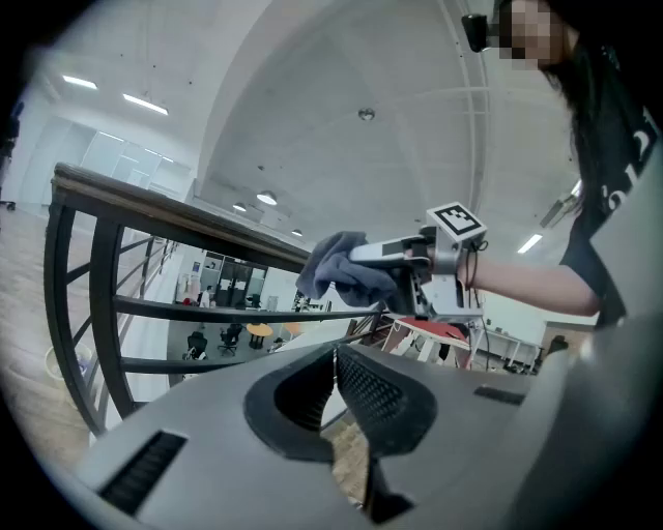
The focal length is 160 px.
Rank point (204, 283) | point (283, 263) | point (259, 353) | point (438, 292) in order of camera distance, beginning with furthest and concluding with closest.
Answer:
point (204, 283), point (259, 353), point (283, 263), point (438, 292)

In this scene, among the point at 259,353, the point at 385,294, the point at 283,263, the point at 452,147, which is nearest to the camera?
the point at 385,294

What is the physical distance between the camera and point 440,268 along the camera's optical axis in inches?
6.83

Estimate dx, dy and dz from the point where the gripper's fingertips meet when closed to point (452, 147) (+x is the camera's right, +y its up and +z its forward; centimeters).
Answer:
(224.3, 230.1, 203.4)

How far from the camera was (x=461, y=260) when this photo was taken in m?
0.177

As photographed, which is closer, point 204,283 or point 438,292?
point 438,292

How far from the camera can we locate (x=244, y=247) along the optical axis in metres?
0.408

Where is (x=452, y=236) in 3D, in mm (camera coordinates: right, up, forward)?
(148, 35, 168)

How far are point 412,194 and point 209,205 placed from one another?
26.863 ft

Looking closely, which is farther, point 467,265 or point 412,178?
point 412,178

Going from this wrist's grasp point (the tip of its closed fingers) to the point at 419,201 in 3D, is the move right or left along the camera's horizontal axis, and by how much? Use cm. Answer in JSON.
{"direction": "right", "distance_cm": 245.3}

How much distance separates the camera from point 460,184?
9.546 feet

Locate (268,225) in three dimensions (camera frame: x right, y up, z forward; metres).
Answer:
(-3.413, 2.061, 7.664)

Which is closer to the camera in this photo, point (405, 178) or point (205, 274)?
point (405, 178)

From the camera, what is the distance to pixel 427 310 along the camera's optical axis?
0.186 metres

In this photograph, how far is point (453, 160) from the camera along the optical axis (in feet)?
7.950

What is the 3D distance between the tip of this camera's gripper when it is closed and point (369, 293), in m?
0.120

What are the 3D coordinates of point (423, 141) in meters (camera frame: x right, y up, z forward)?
(1.721, 2.402, 2.325)

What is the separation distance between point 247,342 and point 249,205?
5.845m

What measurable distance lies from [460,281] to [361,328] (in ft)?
15.779

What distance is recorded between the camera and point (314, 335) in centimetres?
301.6

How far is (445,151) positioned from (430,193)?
1.389 meters

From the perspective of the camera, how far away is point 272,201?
3.937 m

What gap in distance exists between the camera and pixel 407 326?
1223mm

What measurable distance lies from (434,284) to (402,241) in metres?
0.070

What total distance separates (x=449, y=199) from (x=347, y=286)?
15.988 ft

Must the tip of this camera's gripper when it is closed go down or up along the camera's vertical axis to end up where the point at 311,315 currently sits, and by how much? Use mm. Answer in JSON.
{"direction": "down", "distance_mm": 178}
